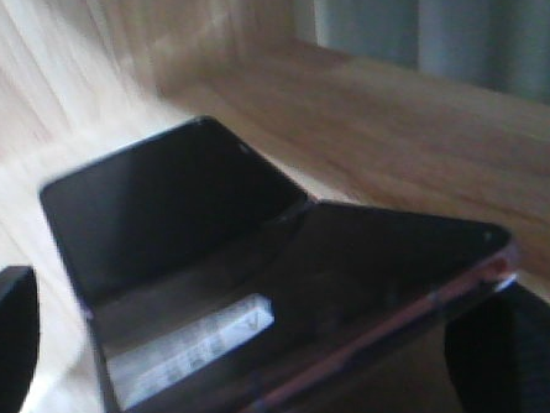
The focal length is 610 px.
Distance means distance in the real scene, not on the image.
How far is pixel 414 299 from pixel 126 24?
21.1 cm

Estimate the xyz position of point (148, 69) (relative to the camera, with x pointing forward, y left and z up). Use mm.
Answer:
(283, 59, 65)

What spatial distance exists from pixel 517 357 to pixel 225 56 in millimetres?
248

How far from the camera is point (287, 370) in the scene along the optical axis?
0.099 m

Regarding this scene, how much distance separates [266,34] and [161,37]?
66 millimetres

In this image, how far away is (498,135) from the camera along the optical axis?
250 mm

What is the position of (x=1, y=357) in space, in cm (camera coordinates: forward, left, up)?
(9.0, 4.0, -2.2)

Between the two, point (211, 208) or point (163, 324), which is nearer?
point (163, 324)

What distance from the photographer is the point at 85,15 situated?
0.254 metres

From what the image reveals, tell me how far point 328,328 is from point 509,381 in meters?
0.028

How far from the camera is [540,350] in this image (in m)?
0.092

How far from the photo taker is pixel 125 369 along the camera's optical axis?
111 mm

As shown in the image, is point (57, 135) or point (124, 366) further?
point (57, 135)

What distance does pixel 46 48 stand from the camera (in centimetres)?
24.8

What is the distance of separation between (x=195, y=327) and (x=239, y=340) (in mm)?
17

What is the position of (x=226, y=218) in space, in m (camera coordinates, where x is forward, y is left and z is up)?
(0.180, 0.014, -0.003)

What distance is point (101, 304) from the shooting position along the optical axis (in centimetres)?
15.8

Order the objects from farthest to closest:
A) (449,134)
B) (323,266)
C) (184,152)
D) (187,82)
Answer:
(187,82) > (449,134) > (184,152) > (323,266)

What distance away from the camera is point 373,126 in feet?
0.881

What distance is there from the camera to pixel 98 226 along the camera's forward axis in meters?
0.190

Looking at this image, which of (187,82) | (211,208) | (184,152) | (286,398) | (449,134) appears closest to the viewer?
(286,398)

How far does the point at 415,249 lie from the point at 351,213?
1.15 inches

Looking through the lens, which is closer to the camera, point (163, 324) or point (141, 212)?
point (163, 324)
